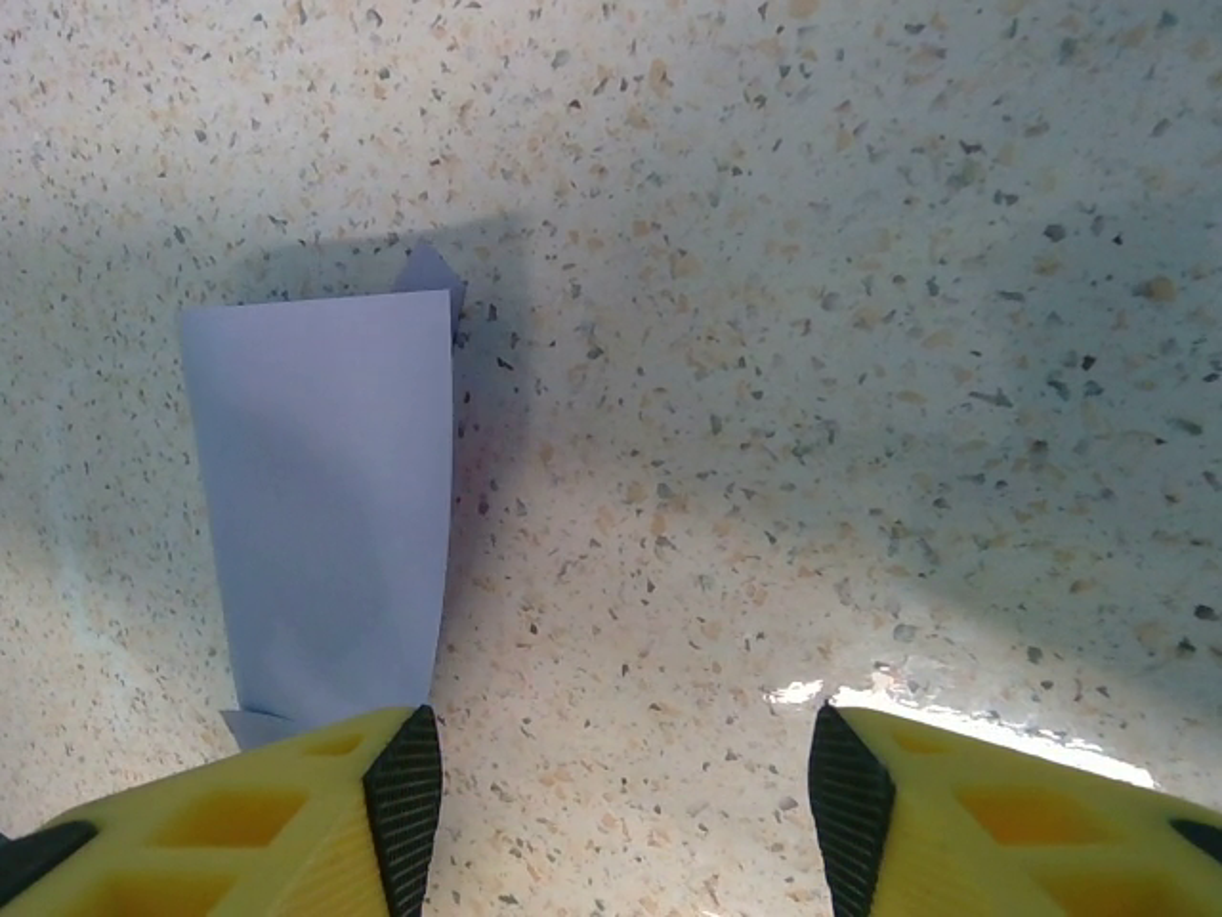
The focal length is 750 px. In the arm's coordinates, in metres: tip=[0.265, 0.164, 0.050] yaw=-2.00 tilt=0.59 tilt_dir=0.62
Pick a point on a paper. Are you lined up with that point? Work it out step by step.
Paper: at (319, 400)
Spot straight below the gripper: (748, 625)
Error right in the image ≈ -0.096 m
Error up in the image ≈ 0.037 m
Image right, in the arm's axes = (cos(yaw), sin(yaw)) = (cos(-2.00), sin(-2.00)) = (-0.416, -0.909)
Image up, in the arm's axes = (-sin(yaw), cos(yaw)) = (0.909, -0.416)
Move = error right · image right + error up · image up = -0.096 · (-0.416, -0.909) + 0.037 · (0.909, -0.416) = (0.074, 0.072) m
Target = tip + move = (0.265, 0.164) + (0.074, 0.072) = (0.339, 0.236) m
Length of the move = √(0.074² + 0.072²) = 0.103 m
Lined up (within 0.02 m)? 0.103 ≥ 0.02, so no
